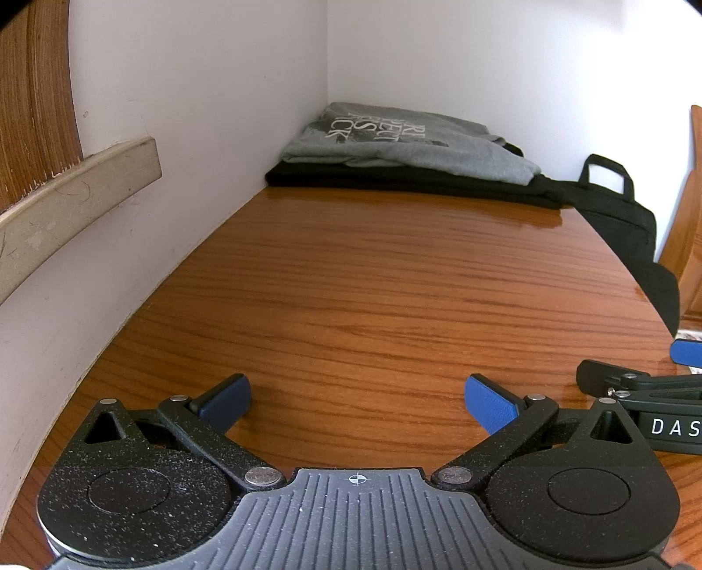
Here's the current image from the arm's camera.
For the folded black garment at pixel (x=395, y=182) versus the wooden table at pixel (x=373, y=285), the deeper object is the folded black garment.
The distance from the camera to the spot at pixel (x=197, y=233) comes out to 28 centimetres.
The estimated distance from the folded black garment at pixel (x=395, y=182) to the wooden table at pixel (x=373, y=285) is 22 centimetres.
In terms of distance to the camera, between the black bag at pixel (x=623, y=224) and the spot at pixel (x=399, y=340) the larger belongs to the black bag at pixel (x=623, y=224).
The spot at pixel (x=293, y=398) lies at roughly 16 centimetres from the camera.
